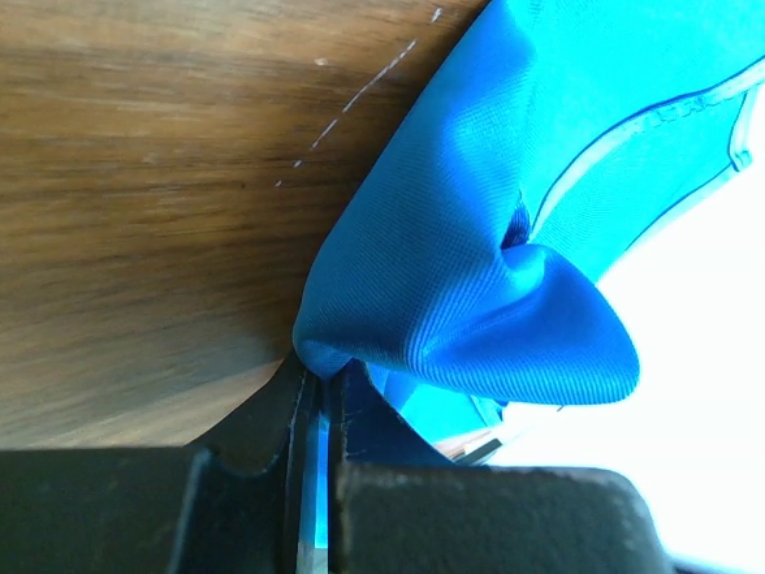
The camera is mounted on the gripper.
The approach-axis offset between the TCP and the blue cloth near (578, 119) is 4.6 cm.
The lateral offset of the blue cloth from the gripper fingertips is 7.2 cm to the right.
